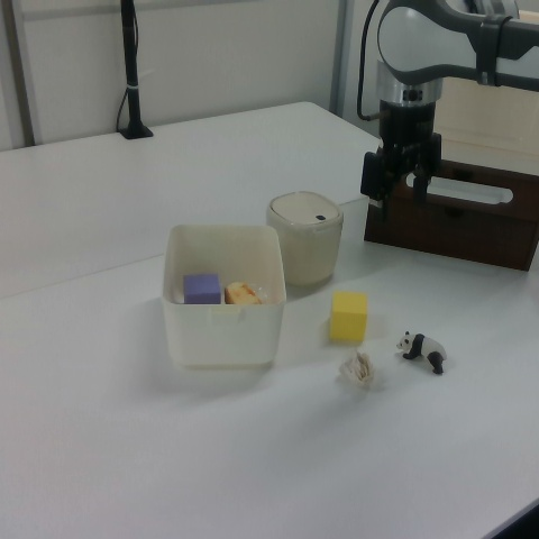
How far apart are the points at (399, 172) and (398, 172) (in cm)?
0.3
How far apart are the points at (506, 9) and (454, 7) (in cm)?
9.4
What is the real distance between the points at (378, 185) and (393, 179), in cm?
2.5
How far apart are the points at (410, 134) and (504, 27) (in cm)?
25.4
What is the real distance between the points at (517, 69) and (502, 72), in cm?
1.6
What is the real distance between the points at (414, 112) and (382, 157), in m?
0.071
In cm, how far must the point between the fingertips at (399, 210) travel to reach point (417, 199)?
4.4
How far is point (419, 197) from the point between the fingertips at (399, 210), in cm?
4.5
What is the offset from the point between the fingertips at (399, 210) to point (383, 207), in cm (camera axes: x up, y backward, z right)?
0.0, 4.9, -2.7
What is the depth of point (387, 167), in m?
0.945
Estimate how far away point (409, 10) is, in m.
0.715
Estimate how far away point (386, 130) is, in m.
0.914
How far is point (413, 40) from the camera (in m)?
0.718
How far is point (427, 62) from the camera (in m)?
0.723
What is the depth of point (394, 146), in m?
0.917
